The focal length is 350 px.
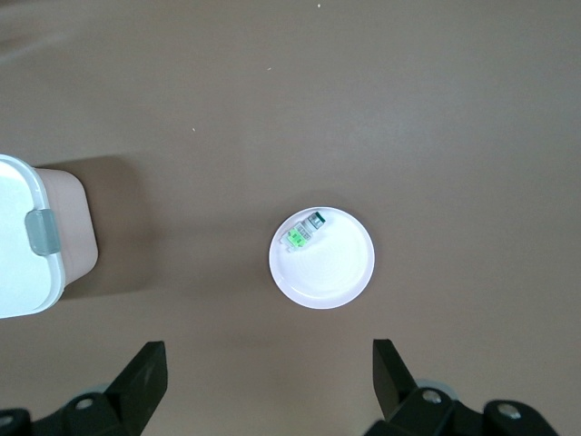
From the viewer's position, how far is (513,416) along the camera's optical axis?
0.301ft

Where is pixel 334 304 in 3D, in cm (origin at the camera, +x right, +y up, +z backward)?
(7.5, -15.4, -63.3)

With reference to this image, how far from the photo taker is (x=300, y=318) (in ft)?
2.15

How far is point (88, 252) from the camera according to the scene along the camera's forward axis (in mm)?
614

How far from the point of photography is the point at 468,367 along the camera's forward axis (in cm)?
64.6

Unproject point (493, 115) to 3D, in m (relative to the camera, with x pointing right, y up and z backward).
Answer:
(0.335, 0.173, -0.581)

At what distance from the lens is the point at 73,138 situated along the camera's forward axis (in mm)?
636

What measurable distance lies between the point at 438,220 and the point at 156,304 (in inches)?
21.37

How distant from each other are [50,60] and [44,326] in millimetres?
507

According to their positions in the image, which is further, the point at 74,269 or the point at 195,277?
the point at 195,277

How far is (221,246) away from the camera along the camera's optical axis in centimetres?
64.6

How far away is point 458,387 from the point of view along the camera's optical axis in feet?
2.14

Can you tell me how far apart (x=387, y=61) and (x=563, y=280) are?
489 millimetres

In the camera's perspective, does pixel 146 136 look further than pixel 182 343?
No

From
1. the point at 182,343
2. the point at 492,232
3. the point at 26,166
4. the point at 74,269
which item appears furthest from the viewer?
the point at 182,343

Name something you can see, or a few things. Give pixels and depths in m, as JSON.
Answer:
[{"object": "plate", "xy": [332, 277], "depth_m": 0.636}]

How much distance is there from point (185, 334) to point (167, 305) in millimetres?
67

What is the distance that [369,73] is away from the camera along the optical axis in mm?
585
